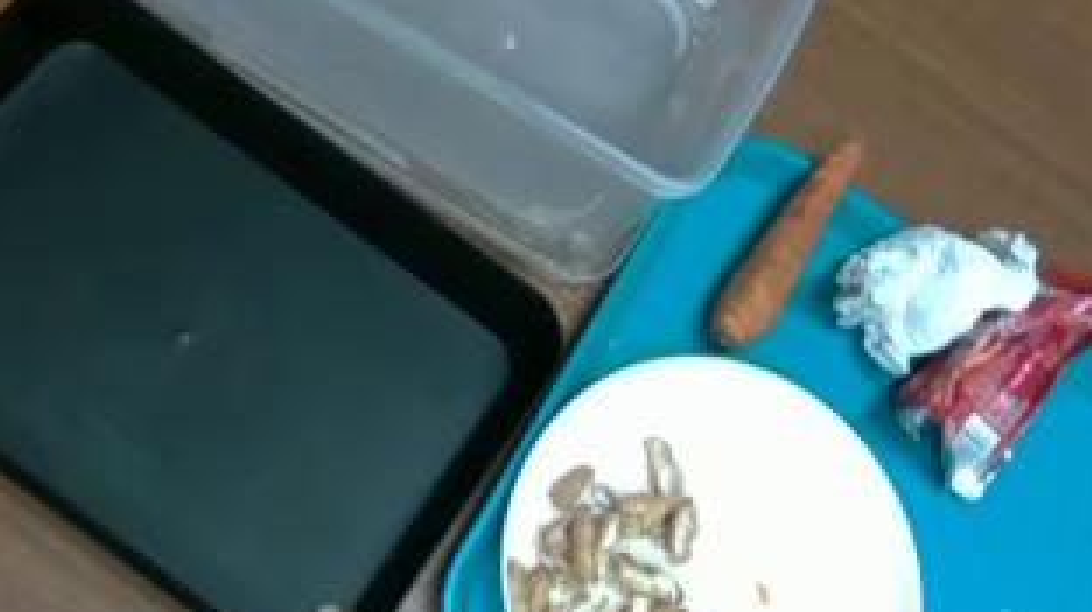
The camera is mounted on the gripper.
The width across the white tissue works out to 2.1 in.
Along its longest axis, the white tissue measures 3.5 in.
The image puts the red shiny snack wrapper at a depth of 20.3 in.
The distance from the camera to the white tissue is 20.1 in.
